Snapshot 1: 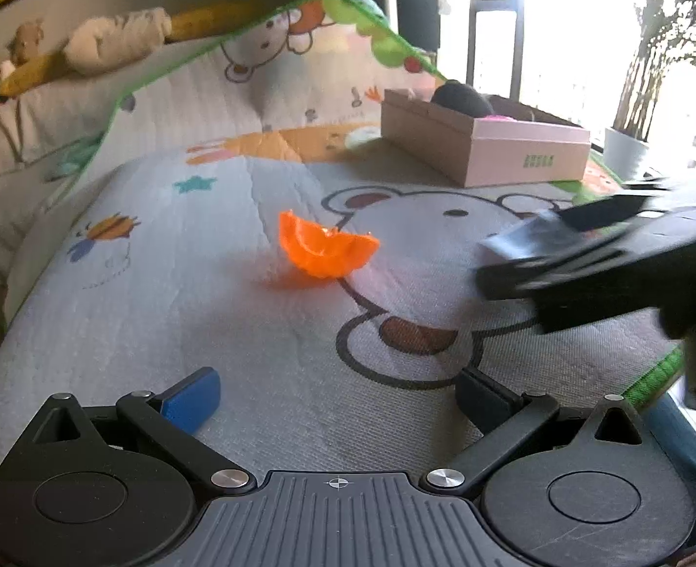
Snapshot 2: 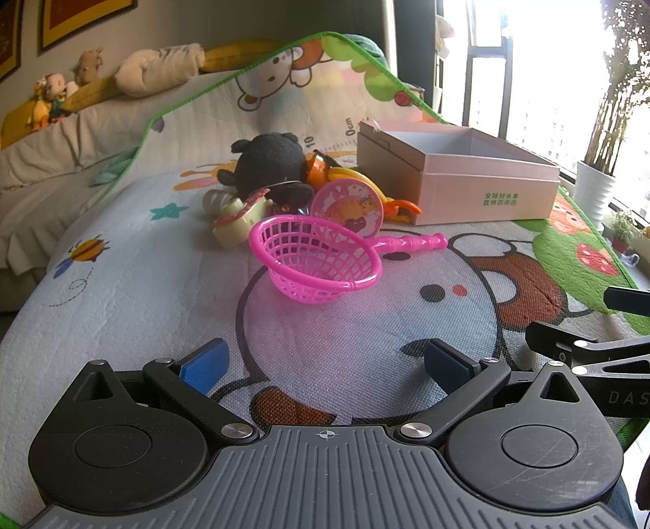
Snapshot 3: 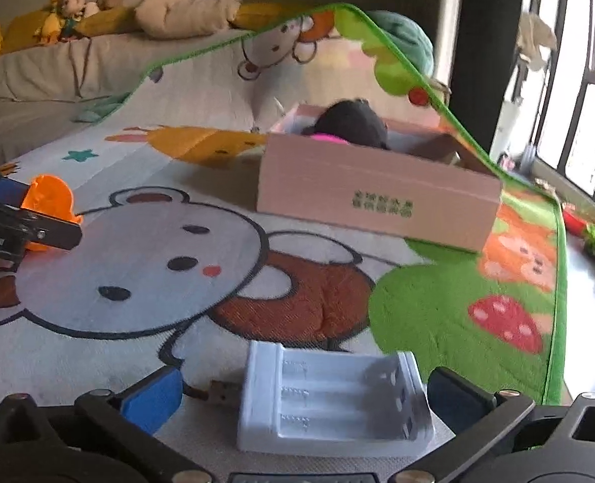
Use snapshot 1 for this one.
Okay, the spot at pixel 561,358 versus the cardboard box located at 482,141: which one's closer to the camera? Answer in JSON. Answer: {"answer": "spot at pixel 561,358"}
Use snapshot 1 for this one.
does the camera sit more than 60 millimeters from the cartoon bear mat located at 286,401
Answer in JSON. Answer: {"answer": true}
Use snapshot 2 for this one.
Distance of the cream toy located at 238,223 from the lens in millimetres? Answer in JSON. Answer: {"answer_mm": 229}
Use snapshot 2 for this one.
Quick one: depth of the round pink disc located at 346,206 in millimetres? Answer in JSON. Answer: {"answer_mm": 226}
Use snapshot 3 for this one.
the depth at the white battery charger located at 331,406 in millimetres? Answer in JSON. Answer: {"answer_mm": 126}
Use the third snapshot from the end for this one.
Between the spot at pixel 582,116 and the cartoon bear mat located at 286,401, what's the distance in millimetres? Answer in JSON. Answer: {"answer_mm": 2894}
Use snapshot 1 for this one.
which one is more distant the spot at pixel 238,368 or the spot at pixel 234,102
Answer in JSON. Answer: {"answer": "spot at pixel 234,102"}
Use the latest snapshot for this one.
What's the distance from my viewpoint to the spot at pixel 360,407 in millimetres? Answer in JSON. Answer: {"answer_mm": 126}
